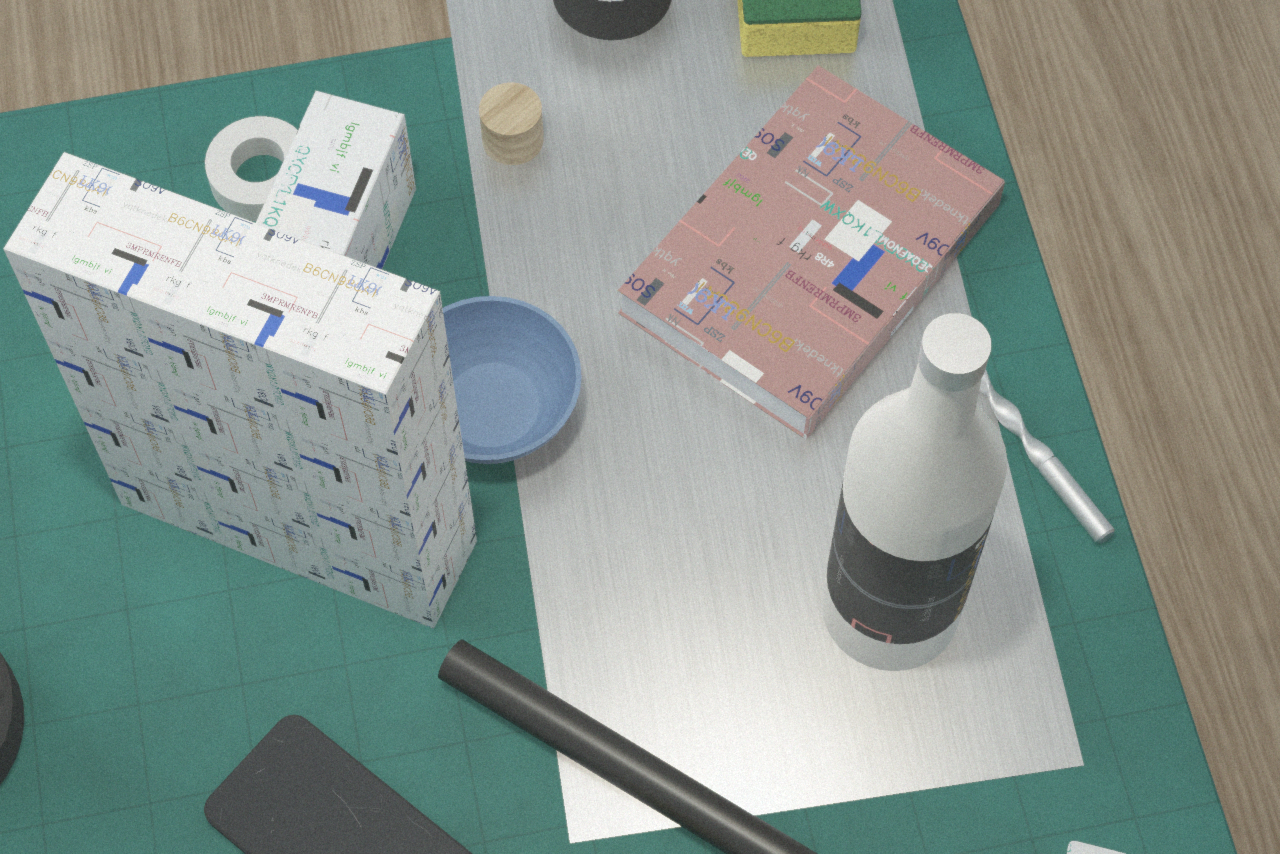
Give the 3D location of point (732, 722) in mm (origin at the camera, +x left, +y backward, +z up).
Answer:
(-50, -1274, -158)

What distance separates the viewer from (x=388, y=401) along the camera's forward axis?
1057 mm

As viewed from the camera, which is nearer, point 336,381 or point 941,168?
point 336,381

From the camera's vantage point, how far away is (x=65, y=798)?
1255 mm

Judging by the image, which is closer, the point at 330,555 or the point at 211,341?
the point at 211,341

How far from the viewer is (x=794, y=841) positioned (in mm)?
1224

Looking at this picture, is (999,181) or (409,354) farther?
(999,181)

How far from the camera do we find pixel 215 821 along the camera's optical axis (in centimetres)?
124.1

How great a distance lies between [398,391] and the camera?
1066mm

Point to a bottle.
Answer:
(916,506)

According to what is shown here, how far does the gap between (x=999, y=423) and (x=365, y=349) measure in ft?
1.46

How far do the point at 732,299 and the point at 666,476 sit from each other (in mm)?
110

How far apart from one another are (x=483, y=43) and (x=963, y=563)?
498mm

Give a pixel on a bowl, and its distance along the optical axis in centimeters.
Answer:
(509, 376), 136.3 centimeters

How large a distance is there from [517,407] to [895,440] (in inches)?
12.47

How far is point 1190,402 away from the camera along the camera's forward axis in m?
2.40

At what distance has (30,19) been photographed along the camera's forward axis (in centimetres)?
261.0

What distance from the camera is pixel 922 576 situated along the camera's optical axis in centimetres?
117.0

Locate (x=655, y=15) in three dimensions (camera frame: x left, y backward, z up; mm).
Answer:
(-10, -1469, 255)
